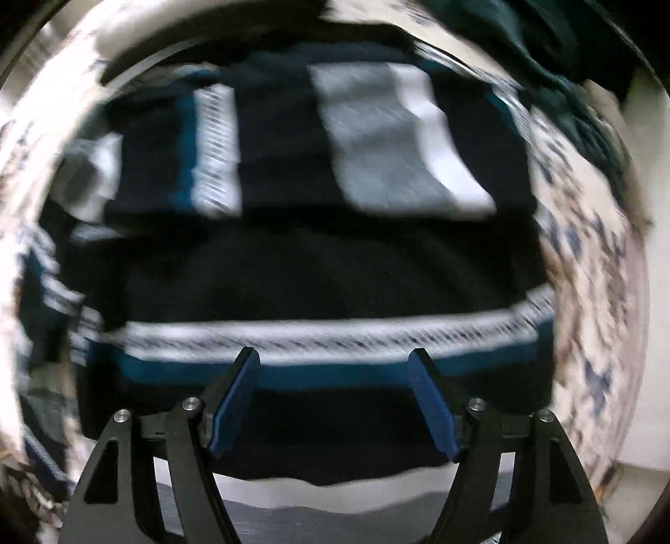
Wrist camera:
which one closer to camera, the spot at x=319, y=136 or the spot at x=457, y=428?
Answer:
spot at x=457, y=428
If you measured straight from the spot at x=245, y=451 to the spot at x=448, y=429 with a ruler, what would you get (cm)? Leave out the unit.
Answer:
14.5
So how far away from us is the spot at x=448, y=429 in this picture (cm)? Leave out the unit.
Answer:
6.7
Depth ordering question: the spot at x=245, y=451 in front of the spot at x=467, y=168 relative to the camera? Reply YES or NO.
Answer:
YES
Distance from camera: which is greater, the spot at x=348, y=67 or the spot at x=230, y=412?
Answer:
spot at x=348, y=67
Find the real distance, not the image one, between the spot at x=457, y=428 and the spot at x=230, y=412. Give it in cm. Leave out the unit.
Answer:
7.6
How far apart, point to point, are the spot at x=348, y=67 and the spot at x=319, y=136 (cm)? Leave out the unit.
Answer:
9.6
